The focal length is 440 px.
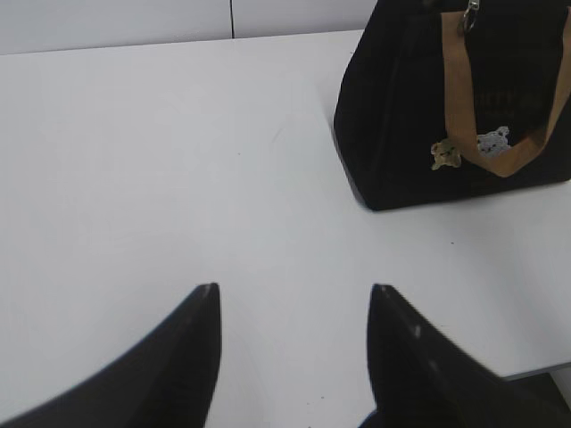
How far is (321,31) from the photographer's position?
2.202 ft

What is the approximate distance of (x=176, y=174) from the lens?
475 millimetres

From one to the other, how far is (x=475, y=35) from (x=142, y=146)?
0.357 m

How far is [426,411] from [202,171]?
0.427 metres

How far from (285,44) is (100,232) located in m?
0.414

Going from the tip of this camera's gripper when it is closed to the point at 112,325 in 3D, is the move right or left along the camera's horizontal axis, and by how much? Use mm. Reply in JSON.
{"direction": "left", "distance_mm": 144}

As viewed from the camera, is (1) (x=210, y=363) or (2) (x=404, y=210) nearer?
(1) (x=210, y=363)

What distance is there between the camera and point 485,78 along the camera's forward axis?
0.365m

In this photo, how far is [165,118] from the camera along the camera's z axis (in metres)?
0.540

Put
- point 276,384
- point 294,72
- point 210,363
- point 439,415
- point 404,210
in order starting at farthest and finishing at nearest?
point 294,72 > point 404,210 > point 276,384 > point 210,363 > point 439,415

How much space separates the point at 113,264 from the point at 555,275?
404mm

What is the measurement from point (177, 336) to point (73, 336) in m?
0.308

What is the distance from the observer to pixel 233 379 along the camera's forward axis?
13.01 inches

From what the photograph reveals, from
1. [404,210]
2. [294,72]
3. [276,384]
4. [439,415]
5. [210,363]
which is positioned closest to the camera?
[439,415]

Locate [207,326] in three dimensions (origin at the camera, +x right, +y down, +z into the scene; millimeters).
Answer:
(-19, 29, 103)

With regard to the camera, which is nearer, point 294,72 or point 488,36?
point 488,36

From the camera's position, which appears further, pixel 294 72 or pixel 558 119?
pixel 294 72

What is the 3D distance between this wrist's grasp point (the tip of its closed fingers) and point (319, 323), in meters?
0.254

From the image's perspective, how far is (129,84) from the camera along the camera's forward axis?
0.585 m

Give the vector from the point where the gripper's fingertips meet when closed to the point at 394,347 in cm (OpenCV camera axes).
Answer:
(2.0, -0.1, -2.6)

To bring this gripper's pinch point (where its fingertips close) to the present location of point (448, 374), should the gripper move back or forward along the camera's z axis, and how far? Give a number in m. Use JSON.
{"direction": "back", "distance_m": 0.044}

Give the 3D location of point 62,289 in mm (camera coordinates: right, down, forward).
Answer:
(-192, 75, 376)

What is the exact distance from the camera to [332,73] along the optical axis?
2.053 feet

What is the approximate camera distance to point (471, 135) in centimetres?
38.9

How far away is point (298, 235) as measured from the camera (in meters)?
0.426

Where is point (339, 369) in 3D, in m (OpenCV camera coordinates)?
(0.039, 0.130, 0.338)

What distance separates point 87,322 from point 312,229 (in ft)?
0.697
